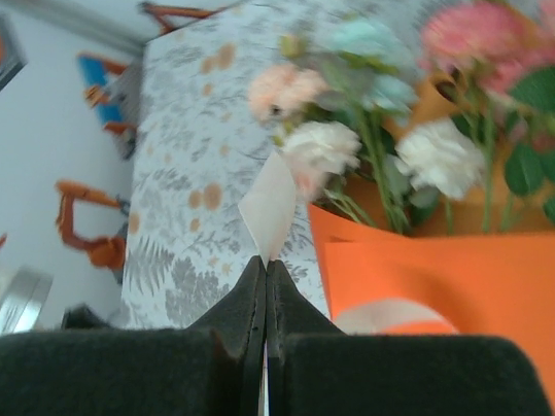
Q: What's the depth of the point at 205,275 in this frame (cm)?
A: I'd say 57 centimeters.
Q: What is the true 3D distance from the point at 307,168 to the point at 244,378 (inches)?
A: approx 12 inches
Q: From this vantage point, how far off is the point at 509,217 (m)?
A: Approximately 0.31 meters.
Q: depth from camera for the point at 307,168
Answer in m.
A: Its depth is about 0.36 meters.
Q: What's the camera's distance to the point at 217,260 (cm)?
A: I'd estimate 56 centimeters.
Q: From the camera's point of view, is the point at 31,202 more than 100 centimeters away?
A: no
